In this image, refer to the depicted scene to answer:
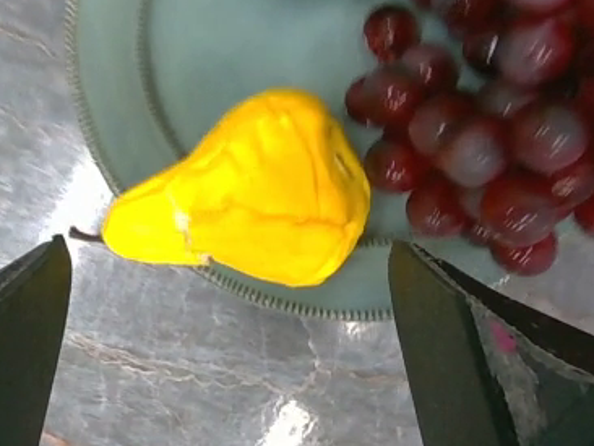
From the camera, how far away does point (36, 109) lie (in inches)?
10.03

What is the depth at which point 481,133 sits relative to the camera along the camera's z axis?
0.614 feet

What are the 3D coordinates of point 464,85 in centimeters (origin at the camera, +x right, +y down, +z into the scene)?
(6.0, -5.0, 23.0)

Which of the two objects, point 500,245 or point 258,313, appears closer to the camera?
point 500,245

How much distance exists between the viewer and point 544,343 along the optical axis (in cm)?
9.1

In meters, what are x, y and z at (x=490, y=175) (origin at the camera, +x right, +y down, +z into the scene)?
(0.056, -0.014, 0.188)

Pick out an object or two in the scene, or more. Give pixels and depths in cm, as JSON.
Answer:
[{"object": "round grey-green plate", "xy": [192, 54], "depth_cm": 24.4}]

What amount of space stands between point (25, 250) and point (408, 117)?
0.542ft

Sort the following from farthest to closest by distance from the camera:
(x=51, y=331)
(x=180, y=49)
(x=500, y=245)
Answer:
(x=180, y=49)
(x=500, y=245)
(x=51, y=331)

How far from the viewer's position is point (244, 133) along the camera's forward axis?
194 mm

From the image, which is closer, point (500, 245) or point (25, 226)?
point (500, 245)

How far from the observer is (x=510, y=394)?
0.295 ft

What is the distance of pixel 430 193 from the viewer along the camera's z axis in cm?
21.5

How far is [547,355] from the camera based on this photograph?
0.09 metres

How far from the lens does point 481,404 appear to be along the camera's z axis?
0.10m

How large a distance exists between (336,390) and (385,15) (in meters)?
0.15

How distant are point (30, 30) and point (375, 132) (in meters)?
0.15

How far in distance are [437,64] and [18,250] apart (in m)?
0.18
